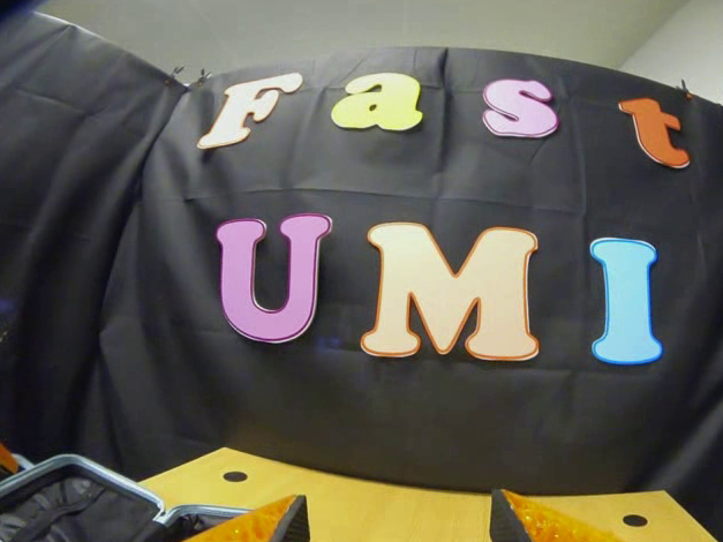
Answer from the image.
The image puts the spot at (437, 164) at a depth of 83.7 centimetres.
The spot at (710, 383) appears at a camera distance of 52.2 centimetres.
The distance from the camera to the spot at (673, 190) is 66.1 centimetres.
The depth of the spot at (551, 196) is 75.0 centimetres.
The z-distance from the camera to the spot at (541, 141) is 79.2 centimetres.
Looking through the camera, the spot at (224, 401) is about 81.7 centimetres away.
